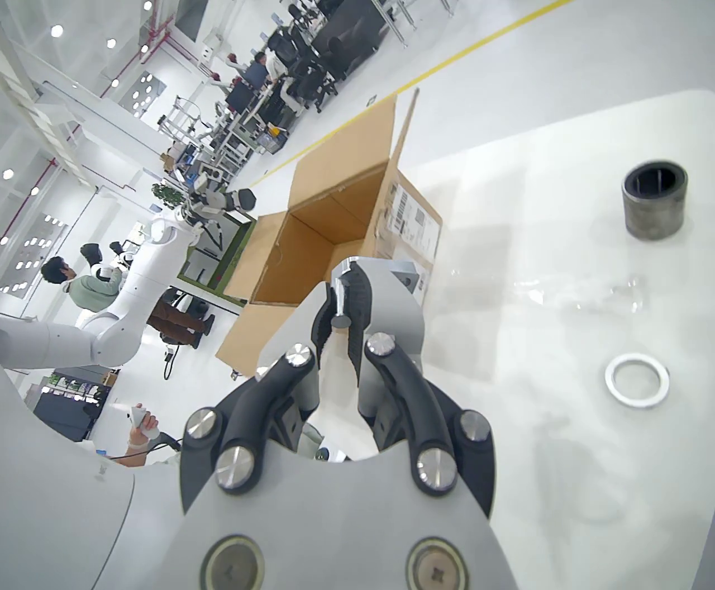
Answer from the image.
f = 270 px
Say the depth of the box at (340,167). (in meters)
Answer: ~0.484 meters
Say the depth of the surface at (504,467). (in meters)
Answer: ~0.278 meters
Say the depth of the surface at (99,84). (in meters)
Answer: ~4.935 meters
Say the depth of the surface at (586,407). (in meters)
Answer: ~0.248 meters
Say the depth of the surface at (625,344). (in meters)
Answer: ~0.243 meters
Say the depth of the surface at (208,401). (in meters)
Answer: ~2.171 meters
